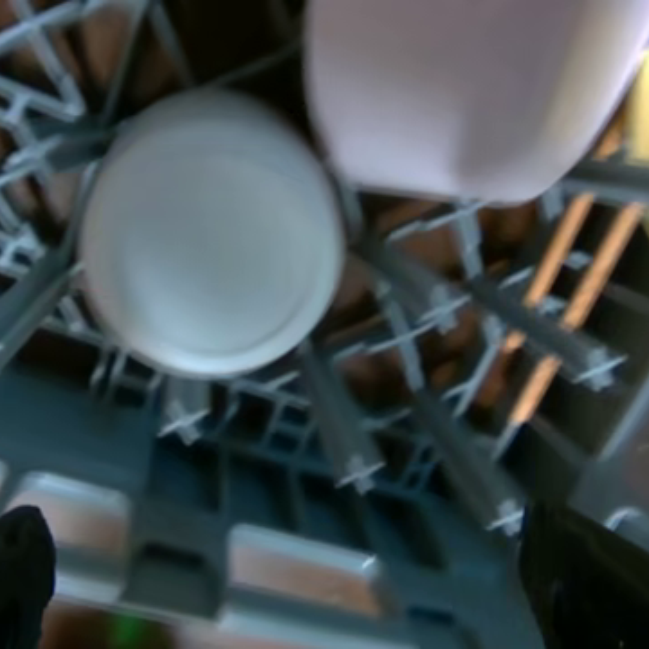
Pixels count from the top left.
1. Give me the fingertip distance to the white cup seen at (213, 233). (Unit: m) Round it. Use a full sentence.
The white cup seen at (213, 233) sits 0.06 metres from the gripper's fingertips.
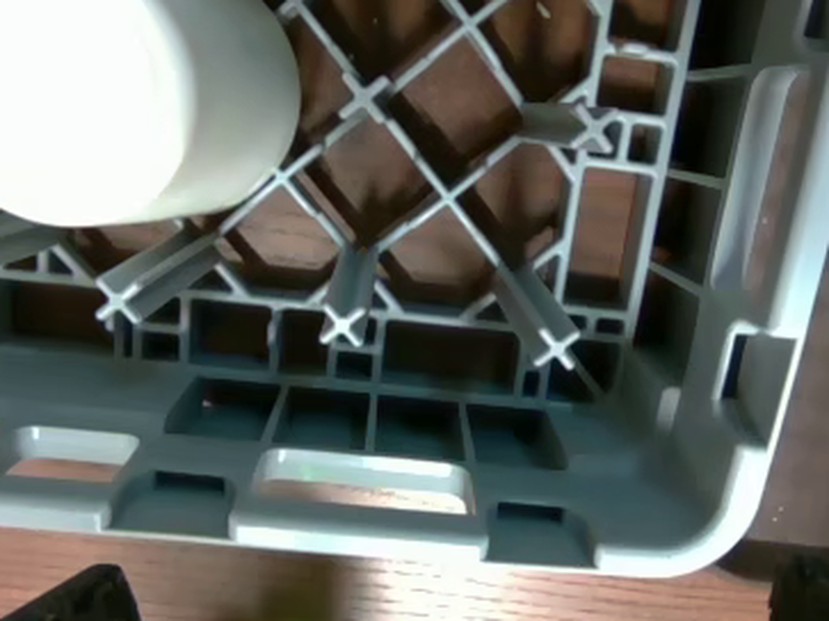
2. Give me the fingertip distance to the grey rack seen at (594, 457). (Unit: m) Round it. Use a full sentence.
The grey rack sits 0.15 metres from the gripper's fingertips.
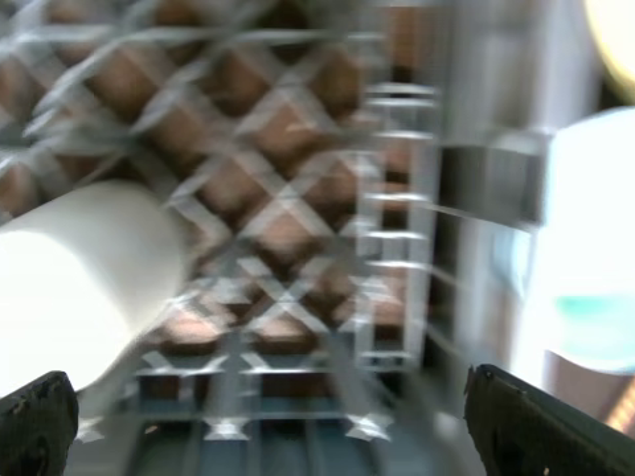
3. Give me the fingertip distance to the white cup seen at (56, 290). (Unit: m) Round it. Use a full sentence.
The white cup seen at (56, 290) sits 0.07 metres from the gripper's fingertips.
